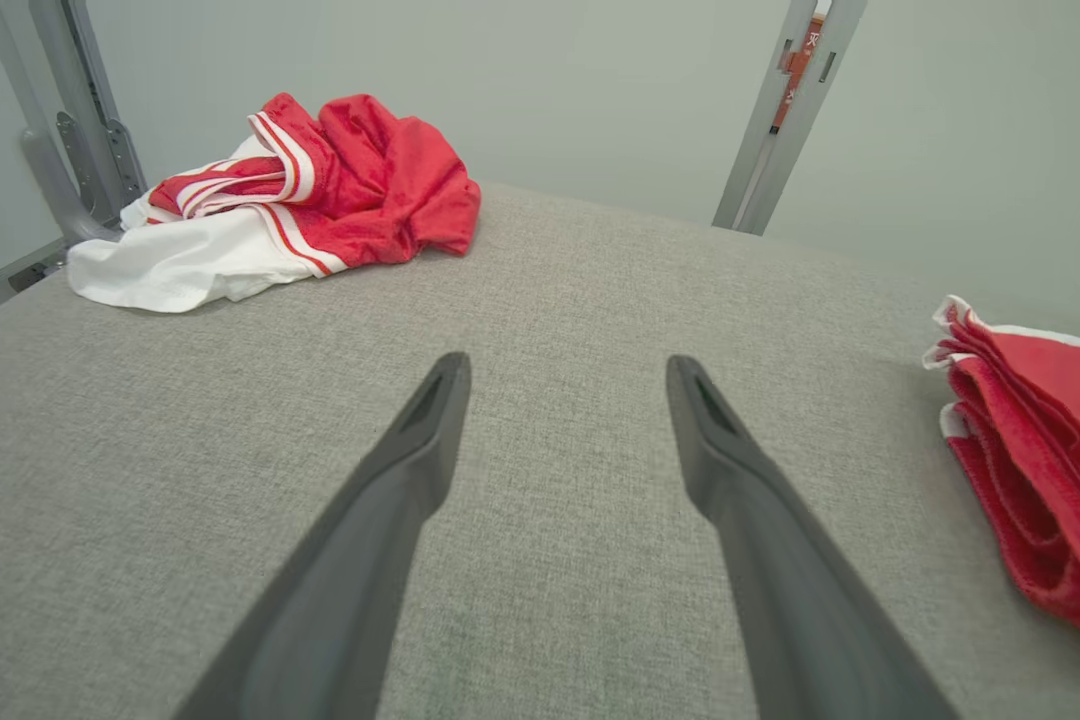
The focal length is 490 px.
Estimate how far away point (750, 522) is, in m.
0.069
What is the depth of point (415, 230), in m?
0.294
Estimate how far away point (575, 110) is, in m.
0.685
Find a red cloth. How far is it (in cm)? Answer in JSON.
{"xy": [1069, 418], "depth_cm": 18.2}
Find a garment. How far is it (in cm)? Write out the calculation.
Pixel: (340, 193)
Edge pixels: (123, 224), (457, 157)
Apparent size = √((457 - 123)² + (224 - 157)²) = 341 px
Real size ≈ 22.9 cm
Distance from the camera = focal length × real size / apparent size = 490 × 22.9 / 341 = 32.9 cm
